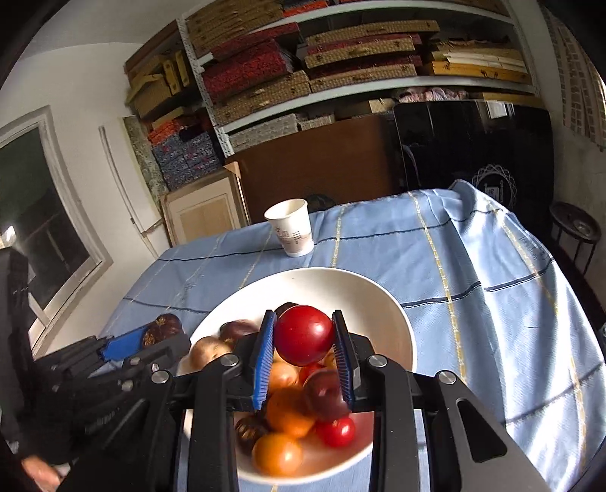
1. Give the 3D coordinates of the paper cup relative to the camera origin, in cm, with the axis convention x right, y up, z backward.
-2.4, 6.3, -36.0
